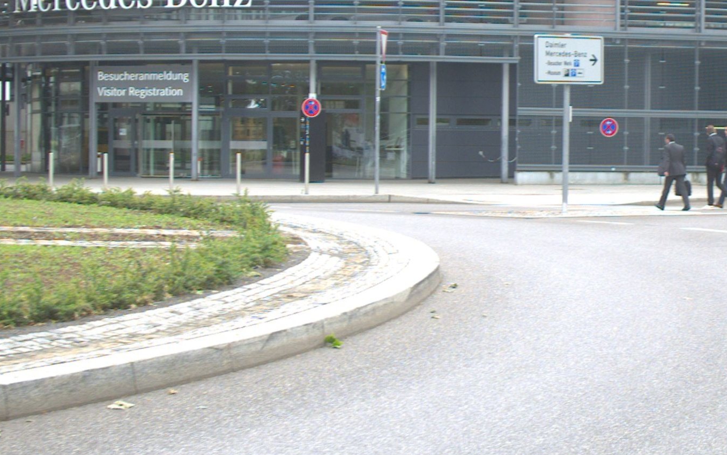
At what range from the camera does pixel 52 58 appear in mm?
62122

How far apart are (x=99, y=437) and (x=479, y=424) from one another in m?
2.00

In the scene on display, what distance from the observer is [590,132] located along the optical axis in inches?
2359

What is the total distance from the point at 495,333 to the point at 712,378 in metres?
2.48

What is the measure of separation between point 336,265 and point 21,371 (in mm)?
7608

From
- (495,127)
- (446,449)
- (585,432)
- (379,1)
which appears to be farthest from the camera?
(379,1)

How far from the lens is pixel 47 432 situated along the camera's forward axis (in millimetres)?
8960

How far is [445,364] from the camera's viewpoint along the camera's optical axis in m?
11.8

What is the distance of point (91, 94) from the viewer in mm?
66879

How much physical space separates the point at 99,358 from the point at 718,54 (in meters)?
52.0

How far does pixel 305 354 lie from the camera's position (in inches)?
455

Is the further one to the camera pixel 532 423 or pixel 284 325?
pixel 284 325

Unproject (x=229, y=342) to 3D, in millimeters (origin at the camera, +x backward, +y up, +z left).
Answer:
(-11213, -695, 812)

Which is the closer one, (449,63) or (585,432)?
(585,432)

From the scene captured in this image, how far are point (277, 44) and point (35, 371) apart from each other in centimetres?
5265

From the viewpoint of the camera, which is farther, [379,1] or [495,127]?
[379,1]

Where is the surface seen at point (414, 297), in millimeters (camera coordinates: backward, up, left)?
(-14119, -534, -388)

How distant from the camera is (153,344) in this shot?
11.7m

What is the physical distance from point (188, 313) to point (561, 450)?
4.76 metres

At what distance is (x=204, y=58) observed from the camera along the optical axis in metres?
63.6

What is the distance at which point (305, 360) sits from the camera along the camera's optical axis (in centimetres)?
1152

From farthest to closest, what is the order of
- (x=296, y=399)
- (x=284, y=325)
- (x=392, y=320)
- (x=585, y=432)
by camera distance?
(x=392, y=320)
(x=284, y=325)
(x=296, y=399)
(x=585, y=432)

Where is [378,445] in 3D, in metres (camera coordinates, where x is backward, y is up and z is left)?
(-8.90, -1.04, -0.07)
